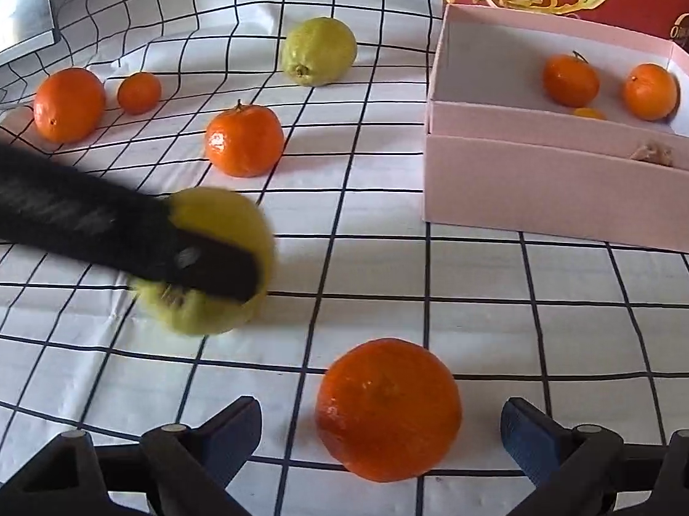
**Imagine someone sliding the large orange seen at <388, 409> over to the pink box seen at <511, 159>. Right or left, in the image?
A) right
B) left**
A

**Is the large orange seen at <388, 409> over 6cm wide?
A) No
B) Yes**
A

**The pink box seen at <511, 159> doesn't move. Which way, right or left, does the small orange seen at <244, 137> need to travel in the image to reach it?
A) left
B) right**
B

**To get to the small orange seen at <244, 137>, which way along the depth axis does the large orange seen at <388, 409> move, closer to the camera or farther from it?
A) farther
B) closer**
A

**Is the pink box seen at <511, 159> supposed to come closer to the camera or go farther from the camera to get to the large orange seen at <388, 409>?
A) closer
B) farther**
A

